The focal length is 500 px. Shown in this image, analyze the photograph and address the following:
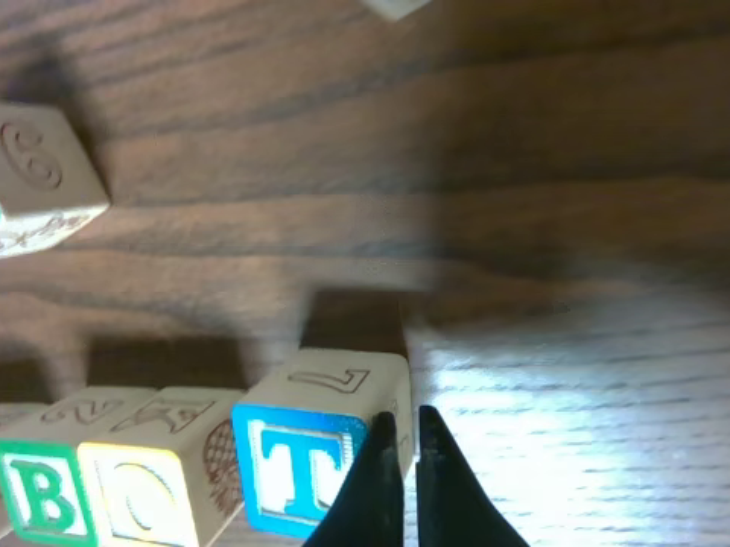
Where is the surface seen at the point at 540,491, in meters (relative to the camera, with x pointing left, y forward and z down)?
(-0.042, 0.116, 0.052)

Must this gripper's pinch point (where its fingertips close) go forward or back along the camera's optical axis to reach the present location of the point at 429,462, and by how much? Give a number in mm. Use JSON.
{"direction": "back", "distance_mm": 22}

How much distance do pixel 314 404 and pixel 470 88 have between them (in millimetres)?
71

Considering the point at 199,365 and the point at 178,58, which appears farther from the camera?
the point at 199,365

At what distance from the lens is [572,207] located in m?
0.10

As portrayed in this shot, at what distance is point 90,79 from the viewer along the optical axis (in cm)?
13.2

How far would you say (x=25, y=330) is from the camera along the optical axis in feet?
0.53

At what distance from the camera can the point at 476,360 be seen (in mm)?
114

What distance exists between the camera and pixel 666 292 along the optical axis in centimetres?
9.7

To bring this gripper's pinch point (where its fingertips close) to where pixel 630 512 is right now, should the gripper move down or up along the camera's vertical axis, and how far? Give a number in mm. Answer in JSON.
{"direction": "down", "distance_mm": 21}

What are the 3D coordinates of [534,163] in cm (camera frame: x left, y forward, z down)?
(-3.5, 10.0, -2.3)

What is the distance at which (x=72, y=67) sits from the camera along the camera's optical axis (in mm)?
133

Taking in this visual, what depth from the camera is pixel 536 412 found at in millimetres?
112

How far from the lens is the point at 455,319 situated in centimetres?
11.3

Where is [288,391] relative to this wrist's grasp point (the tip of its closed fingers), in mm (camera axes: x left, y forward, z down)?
(21, 6, -10)

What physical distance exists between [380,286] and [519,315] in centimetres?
3.3

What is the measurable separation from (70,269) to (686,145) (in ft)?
0.53

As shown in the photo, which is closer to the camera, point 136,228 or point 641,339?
point 641,339

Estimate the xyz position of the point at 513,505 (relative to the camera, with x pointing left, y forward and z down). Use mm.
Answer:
(-37, 119, 57)

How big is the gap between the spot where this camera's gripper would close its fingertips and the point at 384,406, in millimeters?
9

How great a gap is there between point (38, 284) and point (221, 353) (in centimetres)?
6.5

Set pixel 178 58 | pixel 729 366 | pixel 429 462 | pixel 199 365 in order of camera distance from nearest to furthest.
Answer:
pixel 429 462 < pixel 729 366 < pixel 178 58 < pixel 199 365

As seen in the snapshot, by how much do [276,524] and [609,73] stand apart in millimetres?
112

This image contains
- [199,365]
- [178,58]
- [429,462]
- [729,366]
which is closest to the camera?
[429,462]

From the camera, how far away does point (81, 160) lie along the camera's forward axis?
0.445 feet

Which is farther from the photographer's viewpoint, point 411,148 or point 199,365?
point 199,365

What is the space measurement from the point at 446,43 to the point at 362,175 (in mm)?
33
